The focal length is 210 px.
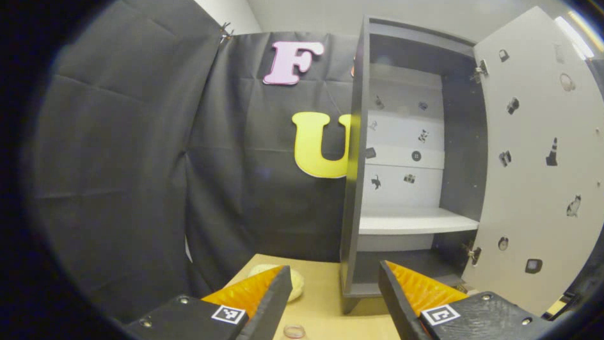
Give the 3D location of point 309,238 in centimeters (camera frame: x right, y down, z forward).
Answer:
(2.7, 34.3, 85.9)

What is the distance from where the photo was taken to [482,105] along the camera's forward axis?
1.321 ft

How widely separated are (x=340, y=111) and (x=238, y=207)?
0.683 metres

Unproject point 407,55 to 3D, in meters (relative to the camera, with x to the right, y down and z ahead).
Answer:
(0.353, -0.461, 0.540)

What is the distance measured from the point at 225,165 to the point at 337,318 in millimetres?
800

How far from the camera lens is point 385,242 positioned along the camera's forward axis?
26.58 inches

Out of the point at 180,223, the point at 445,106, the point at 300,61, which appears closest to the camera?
the point at 445,106

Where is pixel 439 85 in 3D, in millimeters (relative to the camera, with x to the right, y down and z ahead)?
(578, -421, 667)

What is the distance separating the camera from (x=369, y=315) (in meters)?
0.445

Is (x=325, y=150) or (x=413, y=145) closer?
(x=413, y=145)

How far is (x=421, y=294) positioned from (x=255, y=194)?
0.849 m

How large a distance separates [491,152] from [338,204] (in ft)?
2.071

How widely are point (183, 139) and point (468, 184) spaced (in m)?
1.169

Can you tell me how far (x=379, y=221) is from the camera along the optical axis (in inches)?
19.85

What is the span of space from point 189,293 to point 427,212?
1173 mm

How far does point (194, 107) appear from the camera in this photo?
2.875 ft

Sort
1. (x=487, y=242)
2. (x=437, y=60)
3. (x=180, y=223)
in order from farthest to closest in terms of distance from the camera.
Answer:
(x=180, y=223)
(x=437, y=60)
(x=487, y=242)

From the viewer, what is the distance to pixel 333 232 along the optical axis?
84.7 centimetres

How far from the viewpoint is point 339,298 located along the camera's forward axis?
55.6cm

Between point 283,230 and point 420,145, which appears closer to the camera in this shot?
point 420,145

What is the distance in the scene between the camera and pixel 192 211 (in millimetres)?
882

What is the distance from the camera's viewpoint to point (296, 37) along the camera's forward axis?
3.138 ft
